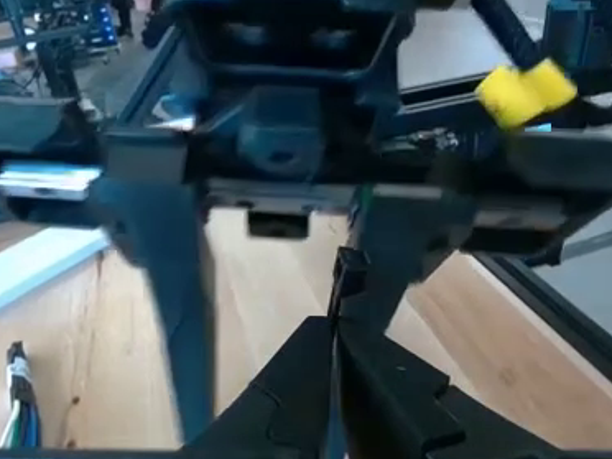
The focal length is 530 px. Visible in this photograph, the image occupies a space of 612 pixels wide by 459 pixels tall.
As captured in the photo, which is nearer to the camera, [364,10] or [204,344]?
[364,10]

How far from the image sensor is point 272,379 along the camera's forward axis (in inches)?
2.92

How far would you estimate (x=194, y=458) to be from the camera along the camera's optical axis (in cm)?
3.3

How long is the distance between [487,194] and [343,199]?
3.9 centimetres

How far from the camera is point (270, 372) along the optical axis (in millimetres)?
76

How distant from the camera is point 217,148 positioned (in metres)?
0.142

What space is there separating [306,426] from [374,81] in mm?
97

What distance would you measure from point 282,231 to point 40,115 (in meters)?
0.076

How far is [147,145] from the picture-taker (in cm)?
13.5

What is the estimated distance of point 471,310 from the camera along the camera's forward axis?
277 millimetres

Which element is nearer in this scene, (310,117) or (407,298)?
(310,117)

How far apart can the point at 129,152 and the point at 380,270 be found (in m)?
0.071

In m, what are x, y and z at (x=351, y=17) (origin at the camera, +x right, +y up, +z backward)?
(0.009, 0.044, -0.112)

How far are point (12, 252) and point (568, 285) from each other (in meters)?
1.629

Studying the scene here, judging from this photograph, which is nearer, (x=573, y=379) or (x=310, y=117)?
(x=310, y=117)

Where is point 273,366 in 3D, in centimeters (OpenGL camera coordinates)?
(-0.5, -2.0, -7.9)

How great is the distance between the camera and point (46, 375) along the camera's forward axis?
0.852ft

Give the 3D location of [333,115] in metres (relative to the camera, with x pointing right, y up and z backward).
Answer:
(0.007, 0.030, -0.142)

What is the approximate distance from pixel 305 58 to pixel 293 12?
0.061 feet

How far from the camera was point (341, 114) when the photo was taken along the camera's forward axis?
142mm

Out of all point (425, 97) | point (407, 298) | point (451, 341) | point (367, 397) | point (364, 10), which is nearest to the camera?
point (367, 397)

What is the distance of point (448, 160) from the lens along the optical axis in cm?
15.0

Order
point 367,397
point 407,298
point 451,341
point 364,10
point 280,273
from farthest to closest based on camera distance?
1. point 280,273
2. point 407,298
3. point 451,341
4. point 364,10
5. point 367,397
